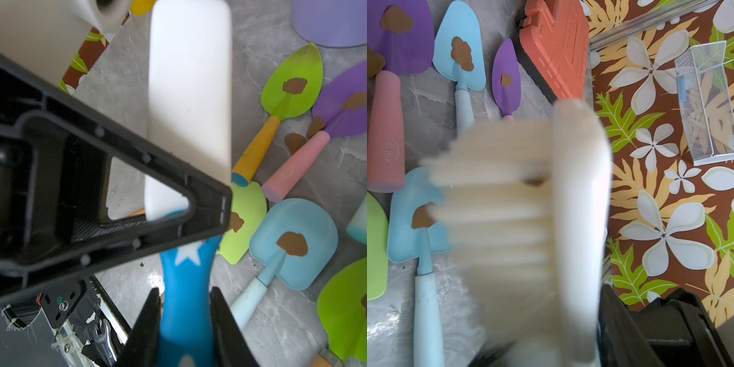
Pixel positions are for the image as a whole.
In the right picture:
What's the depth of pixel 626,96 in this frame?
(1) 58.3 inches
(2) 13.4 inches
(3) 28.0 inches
(3) 28.0 inches
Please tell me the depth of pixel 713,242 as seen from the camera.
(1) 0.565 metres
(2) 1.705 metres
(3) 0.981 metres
(1) 0.565 metres
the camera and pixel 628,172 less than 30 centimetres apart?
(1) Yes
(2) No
(2) No
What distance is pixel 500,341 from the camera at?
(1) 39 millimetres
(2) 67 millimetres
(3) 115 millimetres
(2) 67 millimetres
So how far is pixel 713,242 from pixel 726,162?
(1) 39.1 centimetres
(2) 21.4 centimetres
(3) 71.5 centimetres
(2) 21.4 centimetres
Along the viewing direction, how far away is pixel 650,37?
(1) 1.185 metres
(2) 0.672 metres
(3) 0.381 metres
(2) 0.672 metres
